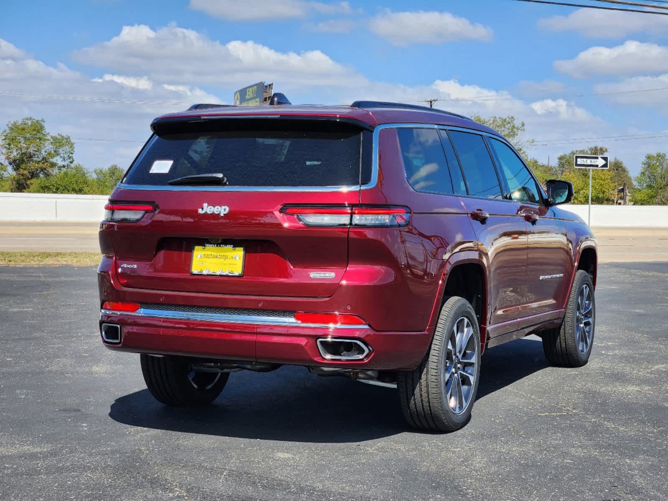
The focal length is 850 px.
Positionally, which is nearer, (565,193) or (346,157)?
(346,157)

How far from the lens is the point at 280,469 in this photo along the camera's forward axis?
4359 mm

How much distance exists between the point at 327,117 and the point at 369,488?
6.42 feet

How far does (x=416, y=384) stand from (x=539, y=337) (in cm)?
503

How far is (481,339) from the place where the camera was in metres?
5.70

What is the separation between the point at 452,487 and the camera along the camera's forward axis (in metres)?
4.11

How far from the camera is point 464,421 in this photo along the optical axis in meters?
5.29

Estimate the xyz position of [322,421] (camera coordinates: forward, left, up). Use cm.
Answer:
(546, 7, -109)

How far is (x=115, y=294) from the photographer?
489 cm

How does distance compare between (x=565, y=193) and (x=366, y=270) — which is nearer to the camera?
(x=366, y=270)

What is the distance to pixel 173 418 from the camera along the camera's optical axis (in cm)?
548

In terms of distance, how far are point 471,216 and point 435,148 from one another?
1.58 ft

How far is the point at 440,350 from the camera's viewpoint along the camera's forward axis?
489 cm

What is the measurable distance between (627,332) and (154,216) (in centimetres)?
644

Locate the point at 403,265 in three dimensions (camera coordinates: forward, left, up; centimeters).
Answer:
(452, -37, -8)

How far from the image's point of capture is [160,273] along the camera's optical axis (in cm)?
476

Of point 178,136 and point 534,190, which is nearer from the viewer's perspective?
point 178,136

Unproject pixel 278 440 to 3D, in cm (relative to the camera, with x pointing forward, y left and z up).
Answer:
(496, 32, -110)

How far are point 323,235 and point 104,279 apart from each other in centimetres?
144

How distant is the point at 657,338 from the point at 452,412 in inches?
186

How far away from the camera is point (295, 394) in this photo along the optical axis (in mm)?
6281
